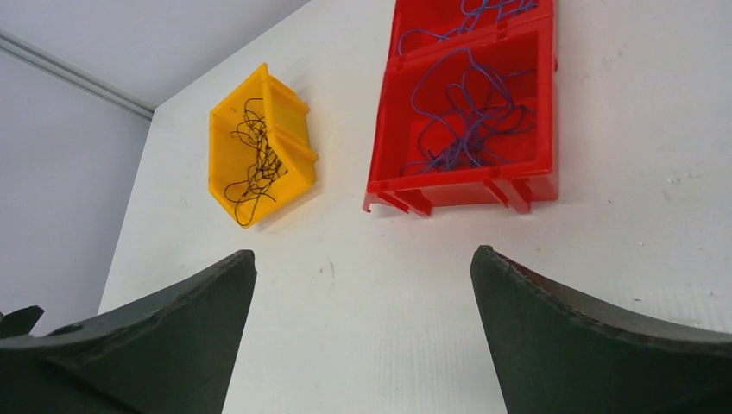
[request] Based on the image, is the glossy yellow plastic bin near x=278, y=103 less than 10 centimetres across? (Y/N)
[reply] N.
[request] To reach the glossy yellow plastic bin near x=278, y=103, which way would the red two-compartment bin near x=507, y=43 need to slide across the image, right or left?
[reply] Left.
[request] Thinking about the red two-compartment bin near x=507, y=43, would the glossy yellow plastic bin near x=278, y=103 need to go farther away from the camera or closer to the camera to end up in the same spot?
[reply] Closer.
